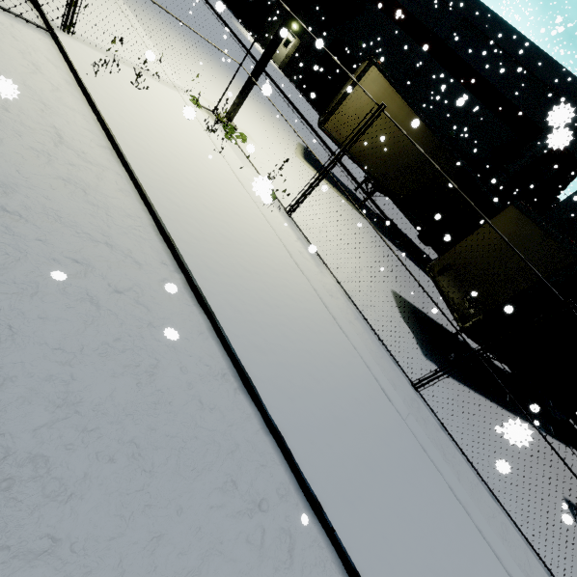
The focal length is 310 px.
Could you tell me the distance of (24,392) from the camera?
229 cm

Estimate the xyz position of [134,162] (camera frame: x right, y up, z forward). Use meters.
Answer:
(-2.27, 1.86, 4.63)

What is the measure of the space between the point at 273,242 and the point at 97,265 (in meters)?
3.21

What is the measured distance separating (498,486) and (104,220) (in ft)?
27.8

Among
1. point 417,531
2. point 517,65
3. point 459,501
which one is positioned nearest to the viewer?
point 417,531

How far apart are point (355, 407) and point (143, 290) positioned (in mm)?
3255

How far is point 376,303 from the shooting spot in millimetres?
7950

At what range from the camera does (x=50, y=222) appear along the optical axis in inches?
130

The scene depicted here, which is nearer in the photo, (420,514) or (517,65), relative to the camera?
(420,514)

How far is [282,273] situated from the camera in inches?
213

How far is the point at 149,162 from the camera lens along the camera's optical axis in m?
4.89

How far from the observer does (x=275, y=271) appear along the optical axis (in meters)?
5.31

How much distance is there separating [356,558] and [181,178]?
556 centimetres

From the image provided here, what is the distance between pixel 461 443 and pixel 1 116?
9.04m

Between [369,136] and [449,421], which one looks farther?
[369,136]

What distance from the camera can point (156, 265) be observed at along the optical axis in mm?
3871

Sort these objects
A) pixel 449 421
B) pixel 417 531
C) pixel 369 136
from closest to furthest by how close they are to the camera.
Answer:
pixel 417 531 → pixel 449 421 → pixel 369 136

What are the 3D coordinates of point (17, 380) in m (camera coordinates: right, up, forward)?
(-1.98, -0.67, 2.31)

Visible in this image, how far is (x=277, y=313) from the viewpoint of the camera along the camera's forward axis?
15.2ft

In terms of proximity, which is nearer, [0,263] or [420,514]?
[0,263]

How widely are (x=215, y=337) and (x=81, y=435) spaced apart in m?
1.65

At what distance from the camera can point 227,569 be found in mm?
2396

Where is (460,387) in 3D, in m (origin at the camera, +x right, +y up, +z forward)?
(4.85, -2.78, 8.56)
